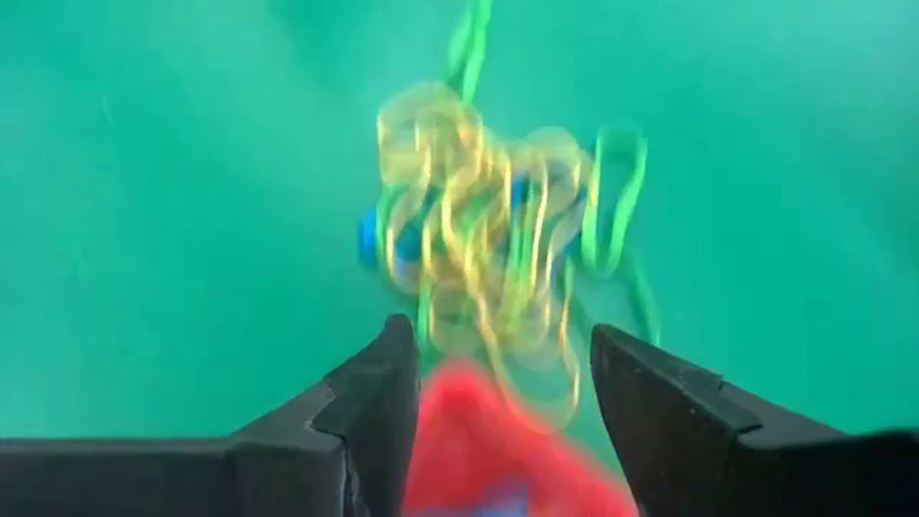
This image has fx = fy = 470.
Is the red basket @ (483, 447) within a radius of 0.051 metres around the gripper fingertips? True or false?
False
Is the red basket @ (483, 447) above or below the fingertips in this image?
Below
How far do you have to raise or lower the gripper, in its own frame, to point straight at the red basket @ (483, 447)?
0.095 metres down
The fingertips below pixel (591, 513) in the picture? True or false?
False
